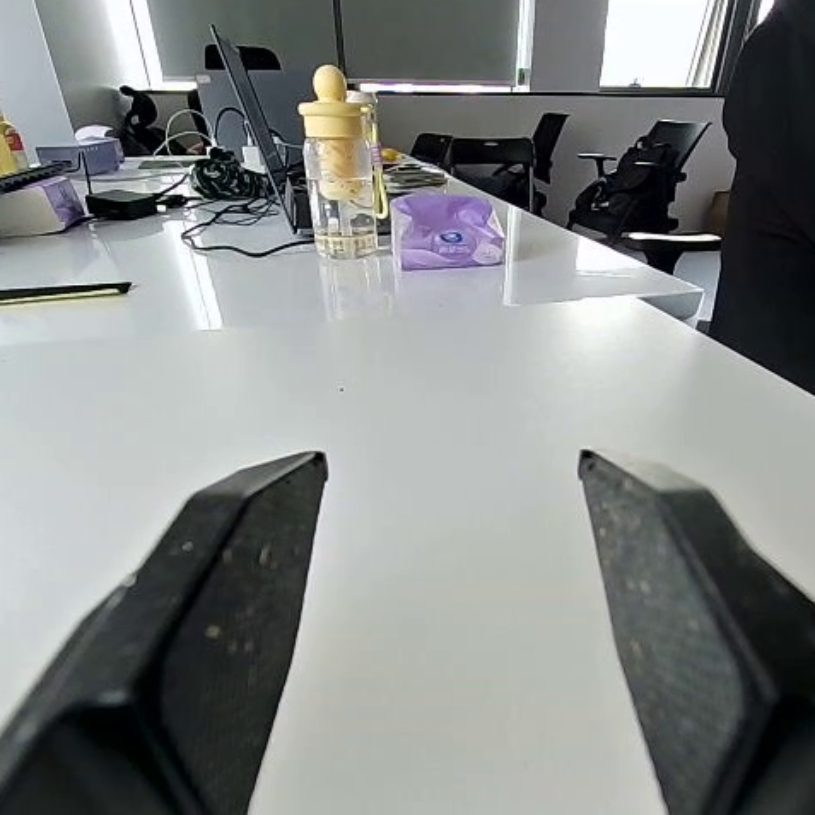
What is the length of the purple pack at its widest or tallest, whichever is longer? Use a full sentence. The physical length of the purple pack comes to roughly 12.0 cm.
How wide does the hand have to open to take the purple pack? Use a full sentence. To grasp the purple pack, the gripper must open about 8.1 cm.
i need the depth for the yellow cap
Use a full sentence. Relative to the camera, the yellow cap sits at a depth of 54.2 cm.
